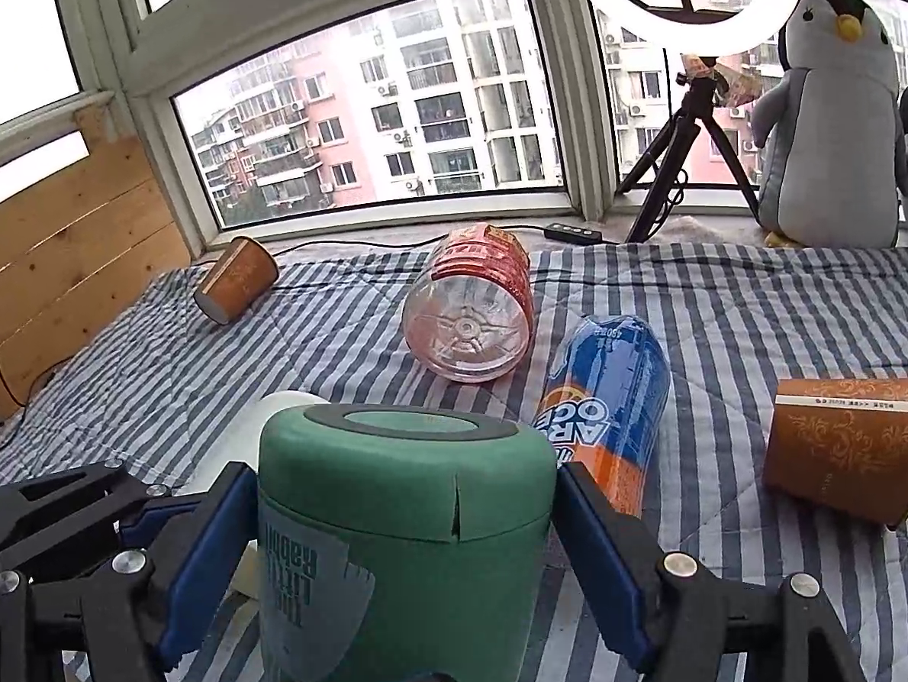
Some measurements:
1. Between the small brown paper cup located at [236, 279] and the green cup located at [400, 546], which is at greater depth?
the small brown paper cup
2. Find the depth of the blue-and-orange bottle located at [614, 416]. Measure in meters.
0.181m
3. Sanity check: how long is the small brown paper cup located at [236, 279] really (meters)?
0.101m
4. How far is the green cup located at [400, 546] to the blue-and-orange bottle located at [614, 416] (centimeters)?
13.3cm
